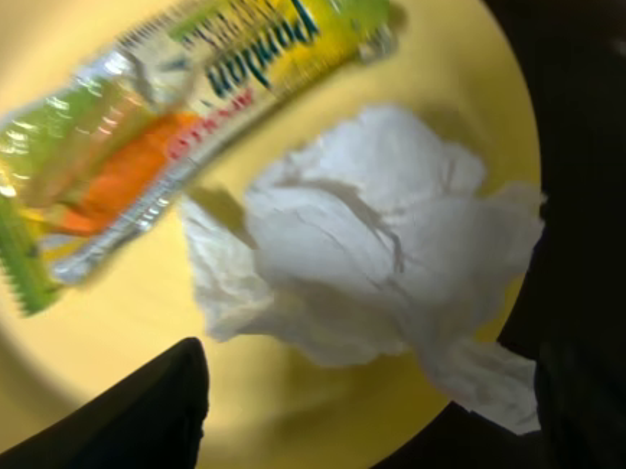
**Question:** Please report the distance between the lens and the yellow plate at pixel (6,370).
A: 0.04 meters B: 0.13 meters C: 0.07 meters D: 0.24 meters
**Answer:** B

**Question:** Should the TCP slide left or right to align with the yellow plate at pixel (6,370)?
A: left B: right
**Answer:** A

